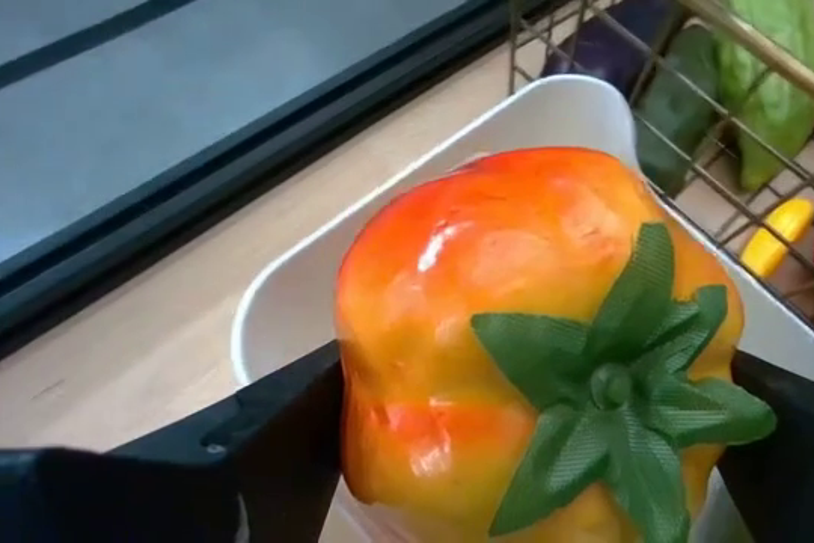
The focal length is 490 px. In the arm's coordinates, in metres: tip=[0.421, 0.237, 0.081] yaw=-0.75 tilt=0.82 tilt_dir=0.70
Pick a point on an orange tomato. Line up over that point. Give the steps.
Orange tomato: pixel (519, 340)
Going straight down, the gripper lands at: (524, 361)
Offset right in the image ≈ -0.011 m
Offset up in the image ≈ -0.012 m (measured parallel to the ground, though from here the point appears above the landing spot)
Image right, in the arm's axes = (cos(yaw), sin(yaw)) = (cos(-0.75), sin(-0.75)) = (0.732, -0.682)
Image up, in the arm's axes = (-sin(yaw), cos(yaw)) = (0.682, 0.732)
Move = offset right * image right + offset up * image up = -0.011 * (0.732, -0.682) + (-0.012) * (0.682, 0.732) = (-0.016, -0.001) m
Target = tip + move = (0.421, 0.237) + (-0.016, -0.001) = (0.405, 0.236) m
Length of the move = sqrt((-0.016)^2 + (-0.001)^2) = 0.016 m
Already lined up (within 0.02 m)? 0.016 < 0.02, so yes
